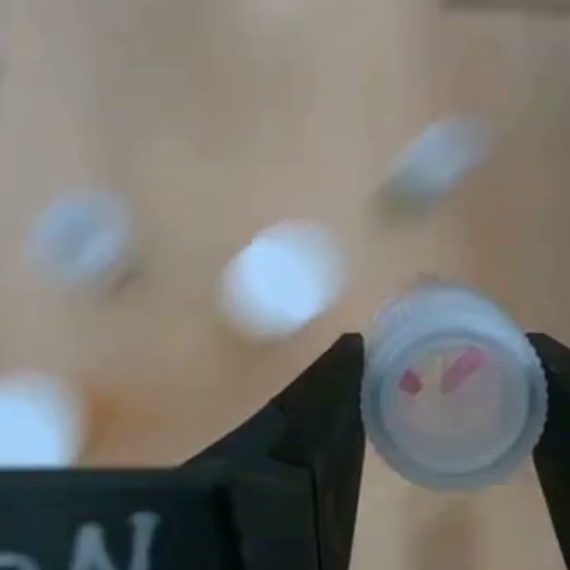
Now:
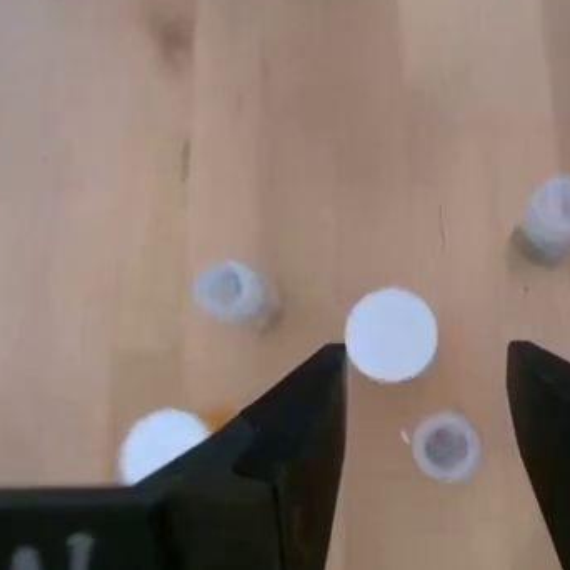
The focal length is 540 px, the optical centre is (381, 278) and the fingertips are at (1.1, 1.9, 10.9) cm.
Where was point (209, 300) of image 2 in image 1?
[47, 255]
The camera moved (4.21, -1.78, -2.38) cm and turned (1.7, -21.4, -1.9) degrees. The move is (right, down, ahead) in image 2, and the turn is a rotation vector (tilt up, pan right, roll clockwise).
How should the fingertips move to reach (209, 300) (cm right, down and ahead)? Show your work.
Match in image 1: (47, 255)
Lens distortion: small
Corrected for the turn = (47, 255) rotated by (-1.7, 21.4, 1.9) degrees = (283, 267)
Disparity in x = 283 − 209 = 74 px
Pixels from centre = 283 − 381 = -98 px
Depth = (focal length × move right − pixels from centre × move ahead) / disparity = (540 × 4.21 − (-98) × (-2.38)) / 74 = (2273.4 − 233.24) / 74 = 2040.16 / 74 = 27.6 cm
Right of the camera = (x − centre x) × depth / focal length = (209 − 381) × 27.6 / 540 = -8.8 cm
Down from the camera = (y − centre y) × depth / focal length = (300 − 278) × 27.6 / 540 = 1.1 cm
From the fingertips = (right, down, depth) − fingertips = (-8.8, 1.1, 27.6) − (1.1, 1.9, 10.9) = (-9.9, -0.8, 16.7) cm
Between the fingers? no
